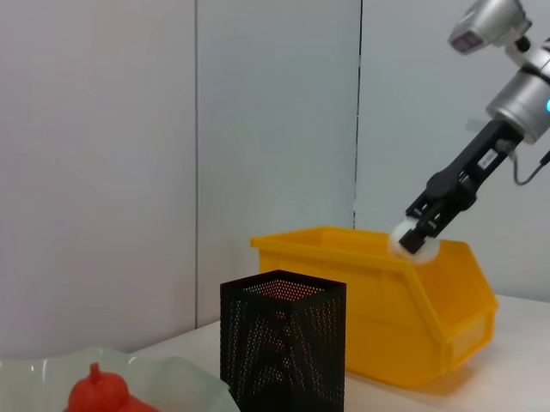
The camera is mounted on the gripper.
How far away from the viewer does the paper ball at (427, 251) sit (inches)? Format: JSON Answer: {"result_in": 20.4}
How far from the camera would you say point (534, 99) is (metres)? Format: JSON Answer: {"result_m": 0.476}
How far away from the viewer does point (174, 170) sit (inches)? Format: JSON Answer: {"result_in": 23.5}
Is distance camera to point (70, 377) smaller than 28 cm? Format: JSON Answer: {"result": false}
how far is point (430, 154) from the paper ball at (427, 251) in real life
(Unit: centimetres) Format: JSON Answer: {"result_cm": 40.2}
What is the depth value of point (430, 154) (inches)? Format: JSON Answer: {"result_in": 34.6}
